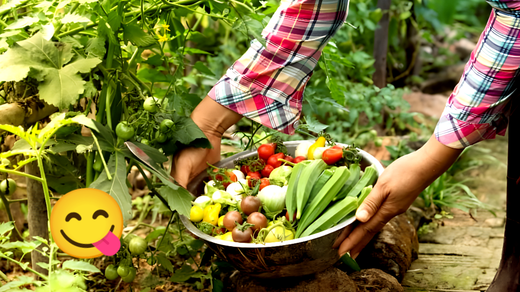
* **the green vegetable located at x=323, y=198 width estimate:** 24mm.
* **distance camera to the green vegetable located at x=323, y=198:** 1042mm.
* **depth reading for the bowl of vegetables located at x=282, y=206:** 1051mm.
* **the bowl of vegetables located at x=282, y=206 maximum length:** 322mm.
